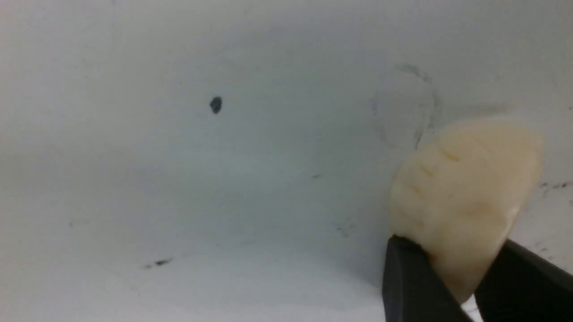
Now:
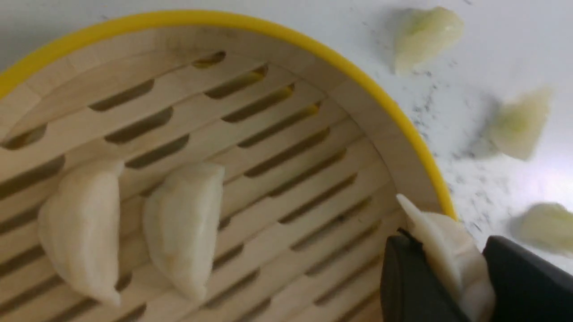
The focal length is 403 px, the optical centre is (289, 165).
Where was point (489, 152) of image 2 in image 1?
out of view
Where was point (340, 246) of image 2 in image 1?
out of view
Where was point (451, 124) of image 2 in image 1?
out of view
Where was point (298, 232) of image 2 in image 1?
out of view
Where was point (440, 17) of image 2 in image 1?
out of view
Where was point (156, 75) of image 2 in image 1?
out of view
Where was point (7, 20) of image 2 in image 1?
out of view
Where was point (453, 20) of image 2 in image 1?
out of view
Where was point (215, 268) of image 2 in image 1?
out of view
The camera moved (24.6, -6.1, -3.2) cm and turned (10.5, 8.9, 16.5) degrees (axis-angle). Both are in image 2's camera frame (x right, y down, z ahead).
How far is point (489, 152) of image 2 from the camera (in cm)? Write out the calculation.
Same point in image 1: out of view, so can't triangulate
Depth ≈ 29.7 cm
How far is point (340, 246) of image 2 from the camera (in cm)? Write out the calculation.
Same point in image 1: out of view, so can't triangulate
Depth ≈ 21.3 cm
